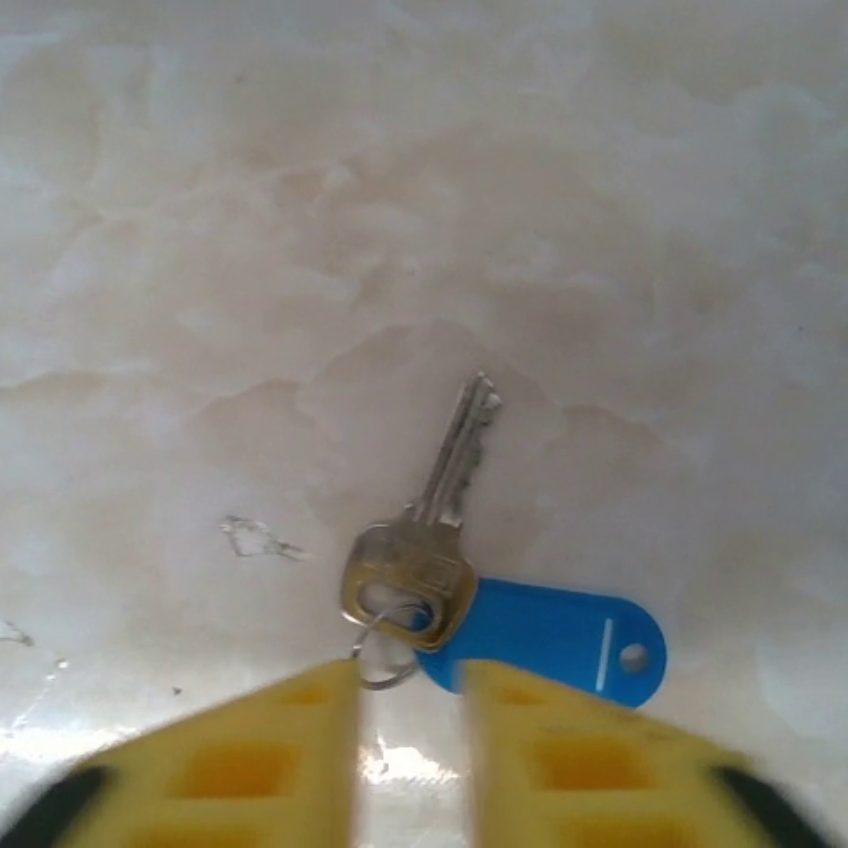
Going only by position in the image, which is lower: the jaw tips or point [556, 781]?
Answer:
Point [556, 781].
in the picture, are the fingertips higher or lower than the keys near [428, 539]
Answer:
Lower.
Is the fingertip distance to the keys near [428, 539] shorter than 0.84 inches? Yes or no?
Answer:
No.
